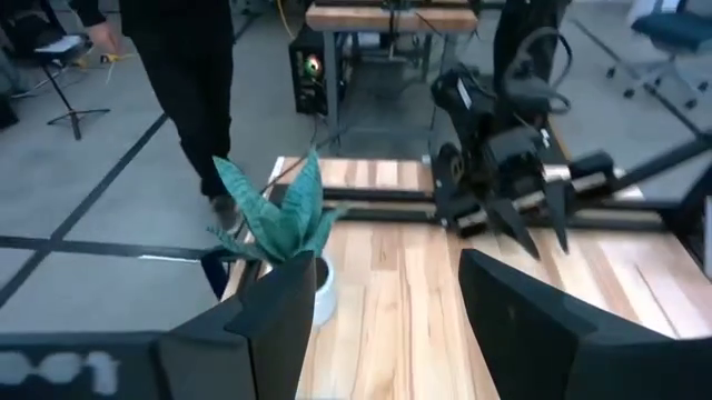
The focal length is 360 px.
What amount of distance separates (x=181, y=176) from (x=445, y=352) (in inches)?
92.66

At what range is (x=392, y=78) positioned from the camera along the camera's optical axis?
10.891 feet

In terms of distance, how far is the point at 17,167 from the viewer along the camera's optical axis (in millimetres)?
2503

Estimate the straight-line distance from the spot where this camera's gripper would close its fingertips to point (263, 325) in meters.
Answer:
0.05

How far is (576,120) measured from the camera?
2772 millimetres

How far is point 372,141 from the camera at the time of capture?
100.68 inches

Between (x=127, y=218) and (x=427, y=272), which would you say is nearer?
(x=427, y=272)

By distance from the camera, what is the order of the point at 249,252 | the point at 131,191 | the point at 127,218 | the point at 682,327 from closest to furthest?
1. the point at 249,252
2. the point at 682,327
3. the point at 127,218
4. the point at 131,191

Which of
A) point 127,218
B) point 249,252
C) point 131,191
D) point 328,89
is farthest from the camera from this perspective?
point 131,191

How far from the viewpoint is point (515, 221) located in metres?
0.42

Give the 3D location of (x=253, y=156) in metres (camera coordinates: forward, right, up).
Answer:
(2.474, -0.726, 0.332)

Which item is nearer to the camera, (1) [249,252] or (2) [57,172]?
(1) [249,252]

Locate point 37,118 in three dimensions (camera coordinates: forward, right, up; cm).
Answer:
(305.1, -275.2, 73.8)

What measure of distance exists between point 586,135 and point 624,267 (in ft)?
7.98

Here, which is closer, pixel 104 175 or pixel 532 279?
pixel 532 279

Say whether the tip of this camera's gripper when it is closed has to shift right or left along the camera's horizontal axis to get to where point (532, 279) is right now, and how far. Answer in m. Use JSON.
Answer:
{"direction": "right", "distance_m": 0.029}

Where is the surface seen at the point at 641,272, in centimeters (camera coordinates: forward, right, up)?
(59.9, 47.5, -11.5)

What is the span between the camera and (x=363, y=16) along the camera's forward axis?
173.0 cm

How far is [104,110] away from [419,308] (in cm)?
361.2

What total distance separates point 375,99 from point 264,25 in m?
2.65

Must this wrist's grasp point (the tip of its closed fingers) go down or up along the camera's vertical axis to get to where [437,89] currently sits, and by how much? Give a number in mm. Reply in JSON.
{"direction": "up", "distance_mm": 262}

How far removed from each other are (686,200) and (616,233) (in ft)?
0.38

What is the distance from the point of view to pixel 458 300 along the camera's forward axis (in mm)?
564

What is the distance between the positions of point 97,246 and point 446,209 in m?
2.03

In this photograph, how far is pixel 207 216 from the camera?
6.971ft

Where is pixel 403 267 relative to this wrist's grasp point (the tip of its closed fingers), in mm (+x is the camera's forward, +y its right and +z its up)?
(505, 66, -88)

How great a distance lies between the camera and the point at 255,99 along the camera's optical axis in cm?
311.4
